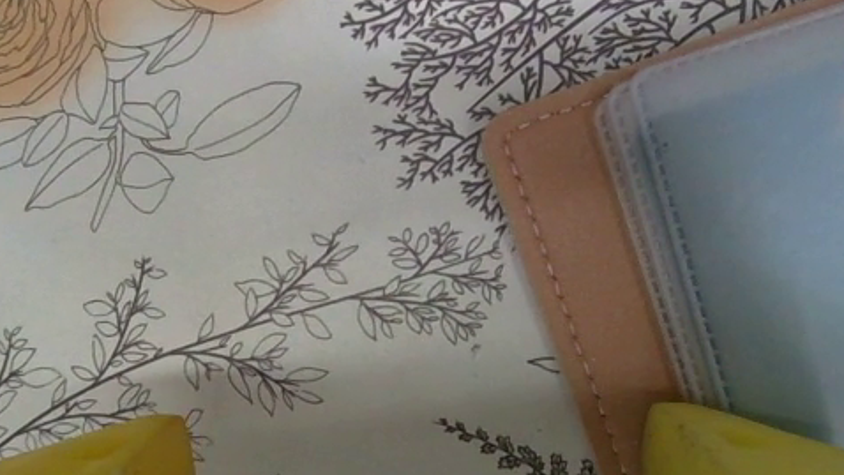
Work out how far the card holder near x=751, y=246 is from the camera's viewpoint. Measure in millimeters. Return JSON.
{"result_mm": 87}
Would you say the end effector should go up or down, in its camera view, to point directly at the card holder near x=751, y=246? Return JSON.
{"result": "up"}
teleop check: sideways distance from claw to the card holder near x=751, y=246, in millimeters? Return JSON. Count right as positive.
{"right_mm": 42}
